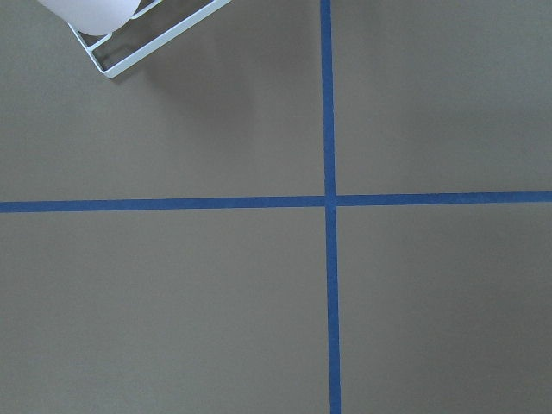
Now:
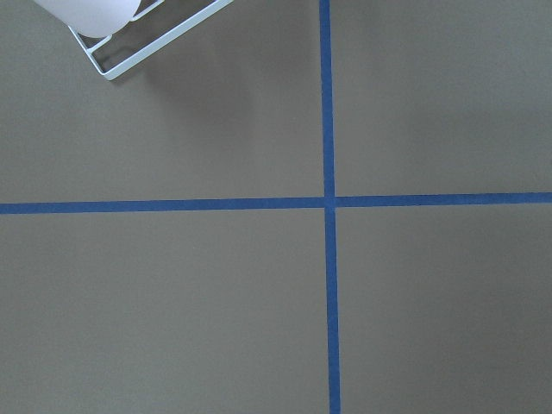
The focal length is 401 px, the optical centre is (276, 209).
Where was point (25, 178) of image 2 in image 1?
[25, 177]
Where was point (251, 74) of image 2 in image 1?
[251, 73]
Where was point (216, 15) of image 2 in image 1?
[216, 14]
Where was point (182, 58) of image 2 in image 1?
[182, 56]
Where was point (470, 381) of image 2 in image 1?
[471, 381]
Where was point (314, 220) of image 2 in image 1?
[314, 219]
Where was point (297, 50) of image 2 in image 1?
[297, 48]
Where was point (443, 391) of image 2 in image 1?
[444, 390]
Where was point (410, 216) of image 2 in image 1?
[411, 215]
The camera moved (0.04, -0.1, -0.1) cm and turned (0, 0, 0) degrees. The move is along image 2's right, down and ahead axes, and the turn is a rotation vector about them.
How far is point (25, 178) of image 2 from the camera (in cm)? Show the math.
Same point in image 1: (25, 177)
Lens distortion: small
With the camera's turn undone = (25, 177) rotated by (0, 0, 0) degrees = (25, 177)
Parallax in y = 177 - 178 = -1 px, too small to triangulate
Depth by eye ~ 37.8 cm
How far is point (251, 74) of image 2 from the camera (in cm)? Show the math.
Same point in image 1: (251, 73)
Lens distortion: small
With the camera's turn undone = (251, 73) rotated by (0, 0, 0) degrees = (251, 73)
Parallax in y = 73 - 74 = -1 px, too small to triangulate
Depth by eye ~ 37.8 cm
